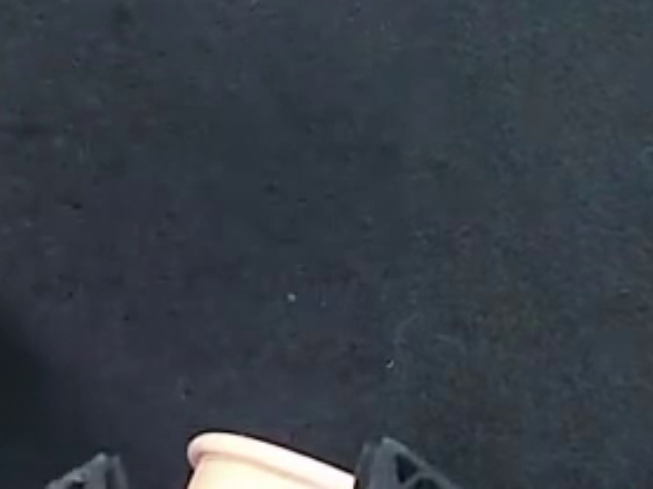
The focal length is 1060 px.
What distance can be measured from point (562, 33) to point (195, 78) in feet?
0.337

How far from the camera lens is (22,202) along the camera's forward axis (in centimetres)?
26.5

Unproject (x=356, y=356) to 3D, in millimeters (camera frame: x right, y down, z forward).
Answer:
(7, 26, 247)

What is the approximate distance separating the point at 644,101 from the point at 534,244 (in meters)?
0.058

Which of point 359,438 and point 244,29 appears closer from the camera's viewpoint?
point 359,438

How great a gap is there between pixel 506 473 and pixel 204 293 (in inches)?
3.18

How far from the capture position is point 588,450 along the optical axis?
241mm

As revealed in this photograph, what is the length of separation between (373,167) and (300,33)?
0.163 ft

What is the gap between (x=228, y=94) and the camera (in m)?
0.289

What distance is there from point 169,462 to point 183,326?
1.36 inches

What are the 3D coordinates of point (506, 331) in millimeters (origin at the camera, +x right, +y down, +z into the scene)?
(42, 21, 255)

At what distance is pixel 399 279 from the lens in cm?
26.0

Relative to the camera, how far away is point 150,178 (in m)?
0.271

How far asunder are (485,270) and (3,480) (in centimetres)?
12.5

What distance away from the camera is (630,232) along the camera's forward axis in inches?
10.85

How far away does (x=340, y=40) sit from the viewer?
30.4cm

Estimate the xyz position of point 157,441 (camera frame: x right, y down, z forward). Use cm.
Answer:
(-3.7, 4.3, 23.0)

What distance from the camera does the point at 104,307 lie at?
9.80 inches

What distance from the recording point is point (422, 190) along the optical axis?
277 mm
